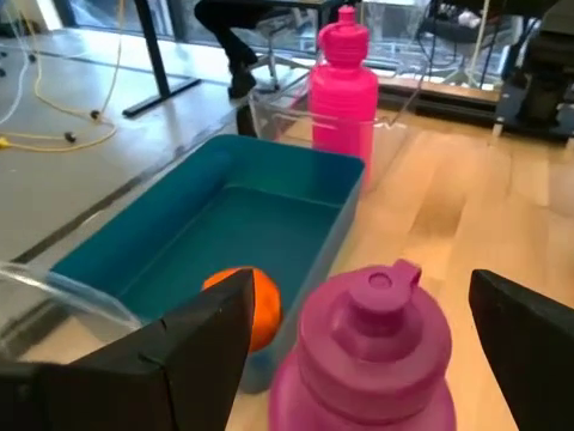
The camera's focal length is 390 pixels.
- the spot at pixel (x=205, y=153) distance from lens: 17.6 inches
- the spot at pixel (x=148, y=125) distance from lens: 103.8 inches
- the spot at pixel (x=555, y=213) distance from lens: 16.5 inches
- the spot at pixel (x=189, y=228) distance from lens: 16.9 inches
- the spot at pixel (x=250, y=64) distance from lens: 114.7 inches
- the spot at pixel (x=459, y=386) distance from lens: 10.6 inches
